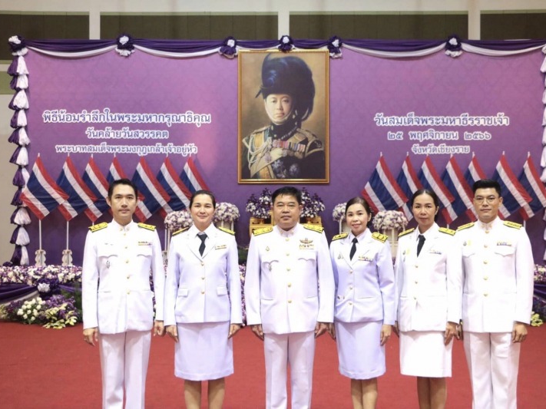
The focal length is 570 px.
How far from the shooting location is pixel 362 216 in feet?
10.9

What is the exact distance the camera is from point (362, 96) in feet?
30.1

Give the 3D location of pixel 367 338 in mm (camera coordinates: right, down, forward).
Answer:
(542, 771, 3278)

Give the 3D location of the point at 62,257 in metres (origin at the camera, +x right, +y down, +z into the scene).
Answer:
(-3.31, 0.83, 9.09)

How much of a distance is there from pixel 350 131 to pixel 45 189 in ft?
16.0

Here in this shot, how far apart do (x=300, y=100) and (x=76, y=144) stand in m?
3.65

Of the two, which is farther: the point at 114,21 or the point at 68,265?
the point at 114,21

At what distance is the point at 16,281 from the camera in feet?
24.6

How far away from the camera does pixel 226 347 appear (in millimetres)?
3347

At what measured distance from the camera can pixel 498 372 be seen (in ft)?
10.3

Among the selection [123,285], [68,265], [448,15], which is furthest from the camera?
[448,15]

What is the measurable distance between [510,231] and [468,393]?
66.9 inches

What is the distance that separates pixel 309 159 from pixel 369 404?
6147 millimetres

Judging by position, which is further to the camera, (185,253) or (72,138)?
(72,138)

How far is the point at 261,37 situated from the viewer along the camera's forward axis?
32.4 feet

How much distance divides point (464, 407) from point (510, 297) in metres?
1.23

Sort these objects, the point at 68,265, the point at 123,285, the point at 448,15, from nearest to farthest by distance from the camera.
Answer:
the point at 123,285 → the point at 68,265 → the point at 448,15

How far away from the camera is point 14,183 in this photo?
8.94 m

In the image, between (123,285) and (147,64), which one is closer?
(123,285)

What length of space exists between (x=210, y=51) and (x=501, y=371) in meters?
7.32

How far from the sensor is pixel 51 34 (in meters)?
10.0

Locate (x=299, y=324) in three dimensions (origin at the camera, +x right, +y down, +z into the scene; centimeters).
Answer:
(15, 68, 323)

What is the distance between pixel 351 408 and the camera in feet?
13.4
